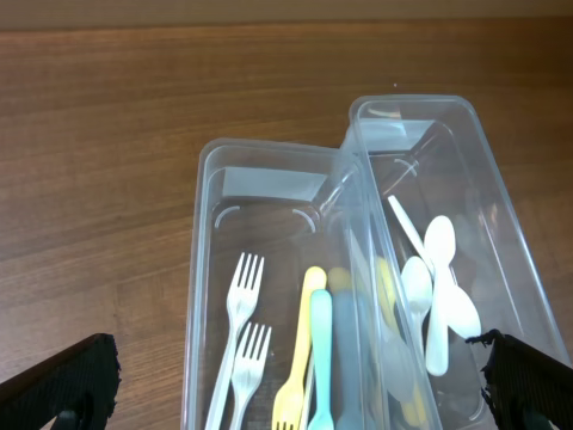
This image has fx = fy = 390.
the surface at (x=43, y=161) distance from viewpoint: 37 cm.
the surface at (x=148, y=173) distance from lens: 38 cm.
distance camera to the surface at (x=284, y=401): 32 cm.
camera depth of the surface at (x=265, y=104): 44 cm.
